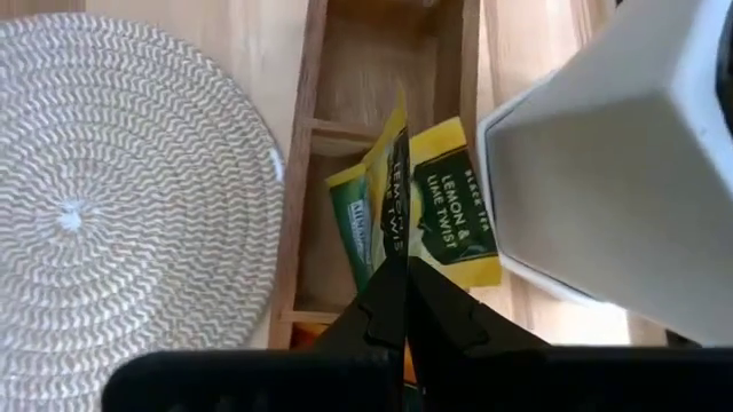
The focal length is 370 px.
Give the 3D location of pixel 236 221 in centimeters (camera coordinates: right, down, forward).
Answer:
(-6.7, 0.7, 18.0)

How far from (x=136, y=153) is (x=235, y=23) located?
8.7 centimetres

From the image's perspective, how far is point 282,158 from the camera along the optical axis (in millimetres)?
190

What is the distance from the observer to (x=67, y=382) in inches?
6.25

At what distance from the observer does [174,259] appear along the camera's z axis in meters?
0.17

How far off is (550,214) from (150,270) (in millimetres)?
174

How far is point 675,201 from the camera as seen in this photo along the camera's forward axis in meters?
0.09

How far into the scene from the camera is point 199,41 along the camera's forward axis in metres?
0.20

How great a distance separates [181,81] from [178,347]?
0.423 ft

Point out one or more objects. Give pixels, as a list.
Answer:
- yellow lemon sachet (396, 182)

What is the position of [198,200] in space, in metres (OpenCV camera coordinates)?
(-0.085, -0.003, 0.179)

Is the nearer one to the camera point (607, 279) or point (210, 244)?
point (607, 279)

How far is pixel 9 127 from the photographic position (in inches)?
6.78

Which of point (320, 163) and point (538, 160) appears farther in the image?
point (320, 163)

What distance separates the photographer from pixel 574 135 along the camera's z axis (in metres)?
0.11

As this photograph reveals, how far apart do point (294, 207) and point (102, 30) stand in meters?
0.14

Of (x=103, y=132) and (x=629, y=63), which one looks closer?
(x=629, y=63)

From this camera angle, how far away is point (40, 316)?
0.16 meters
